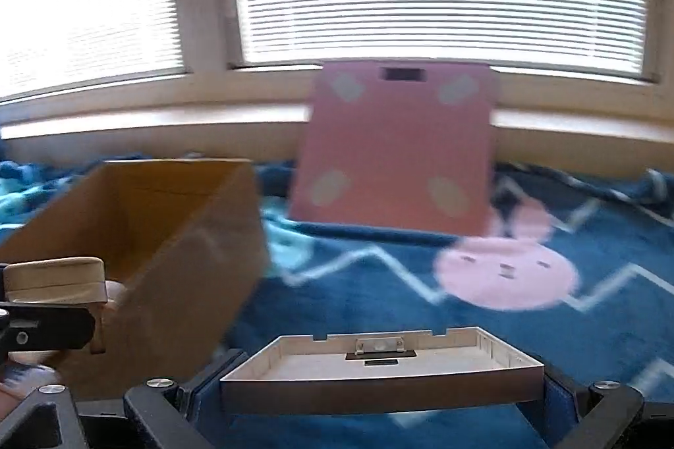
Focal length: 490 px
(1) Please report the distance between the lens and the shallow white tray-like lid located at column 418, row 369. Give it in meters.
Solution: 0.117 meters.
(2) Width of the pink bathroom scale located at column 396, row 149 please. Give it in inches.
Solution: 10.1 inches.
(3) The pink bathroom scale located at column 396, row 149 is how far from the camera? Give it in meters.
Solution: 0.641 meters.
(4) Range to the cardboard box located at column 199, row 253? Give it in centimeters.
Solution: 39.8 centimeters.
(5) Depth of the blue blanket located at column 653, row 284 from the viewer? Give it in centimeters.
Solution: 48.9 centimeters.
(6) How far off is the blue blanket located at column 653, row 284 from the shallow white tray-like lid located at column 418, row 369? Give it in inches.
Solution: 18.7 inches.
